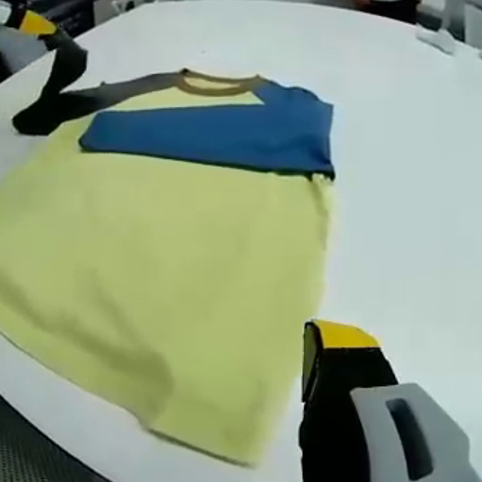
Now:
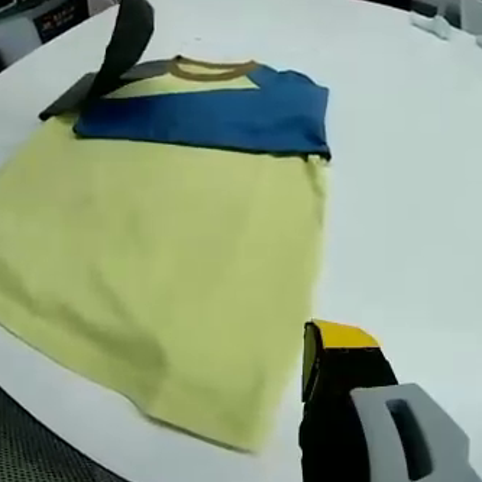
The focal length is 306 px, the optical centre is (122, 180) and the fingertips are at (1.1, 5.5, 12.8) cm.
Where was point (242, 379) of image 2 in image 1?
[243, 394]
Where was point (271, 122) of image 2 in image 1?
[276, 139]
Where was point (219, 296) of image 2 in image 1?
[222, 312]
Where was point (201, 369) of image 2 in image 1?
[204, 385]
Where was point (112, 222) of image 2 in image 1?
[116, 236]
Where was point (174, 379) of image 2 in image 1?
[177, 395]
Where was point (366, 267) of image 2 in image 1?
[368, 284]
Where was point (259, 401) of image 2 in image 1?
[260, 416]
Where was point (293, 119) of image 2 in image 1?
[297, 137]
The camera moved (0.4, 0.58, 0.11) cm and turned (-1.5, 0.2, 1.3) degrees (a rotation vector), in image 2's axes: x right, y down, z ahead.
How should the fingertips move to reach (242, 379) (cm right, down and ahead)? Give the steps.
In image 1: (243, 394)
Lens distortion: too large to triangulate
Depth by eye ≈ 13.9 cm
Right of the camera ≈ 6.9 cm
Down from the camera ≈ 11.5 cm
Offset = (right, down, depth) − fingertips = (6.9, 11.5, 13.9) − (1.1, 5.5, 12.8) = (5.8, 6.0, 1.1) cm
Is that point where the fingertips would close? no
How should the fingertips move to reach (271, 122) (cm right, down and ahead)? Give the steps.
In image 1: (276, 139)
Lens distortion: too large to triangulate
Depth by eye ≈ 28.4 cm
Right of the camera ≈ 15.2 cm
Down from the camera ≈ -6.0 cm
Offset = (right, down, depth) − fingertips = (15.2, -6.0, 28.4) − (1.1, 5.5, 12.8) = (14.1, -11.5, 15.6) cm
Is that point where the fingertips would close? no
